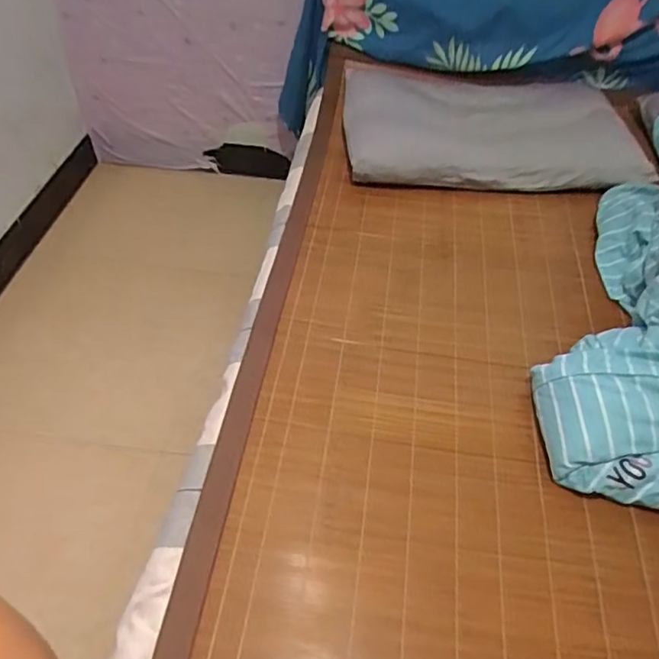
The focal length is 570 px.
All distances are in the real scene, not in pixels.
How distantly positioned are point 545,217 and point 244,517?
0.91 metres

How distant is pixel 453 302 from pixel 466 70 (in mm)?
783

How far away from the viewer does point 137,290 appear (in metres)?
1.82

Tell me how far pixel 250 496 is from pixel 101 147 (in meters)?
1.75

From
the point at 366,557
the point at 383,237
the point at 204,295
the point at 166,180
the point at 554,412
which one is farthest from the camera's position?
the point at 166,180

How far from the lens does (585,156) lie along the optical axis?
1.28m

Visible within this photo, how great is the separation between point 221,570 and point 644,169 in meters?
1.20

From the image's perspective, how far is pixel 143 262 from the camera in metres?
1.90

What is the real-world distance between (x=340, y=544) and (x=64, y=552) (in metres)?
0.74

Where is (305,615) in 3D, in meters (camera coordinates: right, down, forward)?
(-0.030, 0.352, 0.697)

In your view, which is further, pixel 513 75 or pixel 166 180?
pixel 166 180

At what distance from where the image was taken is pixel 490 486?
0.82m

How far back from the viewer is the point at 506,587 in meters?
0.73

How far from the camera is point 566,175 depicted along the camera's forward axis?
4.212ft

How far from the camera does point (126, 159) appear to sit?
216.1 cm

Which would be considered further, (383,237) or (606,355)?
(383,237)

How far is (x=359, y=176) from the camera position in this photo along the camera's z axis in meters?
1.30

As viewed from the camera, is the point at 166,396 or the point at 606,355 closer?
the point at 606,355

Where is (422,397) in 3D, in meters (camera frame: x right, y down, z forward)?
(0.151, 0.110, 0.916)

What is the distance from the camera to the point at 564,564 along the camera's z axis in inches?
29.65

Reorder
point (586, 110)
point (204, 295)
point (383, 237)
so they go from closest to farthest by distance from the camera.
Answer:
point (383, 237) < point (586, 110) < point (204, 295)

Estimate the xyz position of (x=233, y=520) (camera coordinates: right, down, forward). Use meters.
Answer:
(-0.129, 0.258, 0.773)

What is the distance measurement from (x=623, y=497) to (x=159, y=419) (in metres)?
1.03
